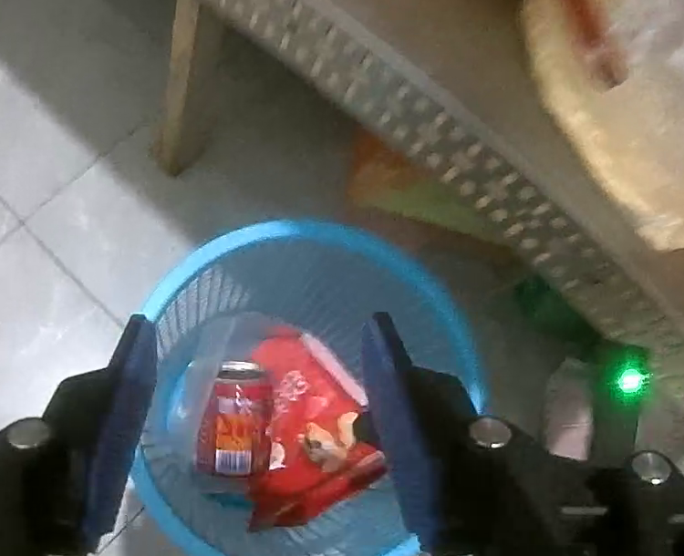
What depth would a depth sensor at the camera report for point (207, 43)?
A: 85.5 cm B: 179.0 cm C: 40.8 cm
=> C
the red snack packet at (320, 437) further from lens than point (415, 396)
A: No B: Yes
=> B
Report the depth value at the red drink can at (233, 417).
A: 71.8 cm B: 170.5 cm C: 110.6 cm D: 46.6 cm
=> D
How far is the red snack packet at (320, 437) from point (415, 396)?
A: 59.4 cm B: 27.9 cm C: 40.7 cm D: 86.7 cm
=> C
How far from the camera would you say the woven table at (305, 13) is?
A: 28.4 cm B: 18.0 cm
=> A
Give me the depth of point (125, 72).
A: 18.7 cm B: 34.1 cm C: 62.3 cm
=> C
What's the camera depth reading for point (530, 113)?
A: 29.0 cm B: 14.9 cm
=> A
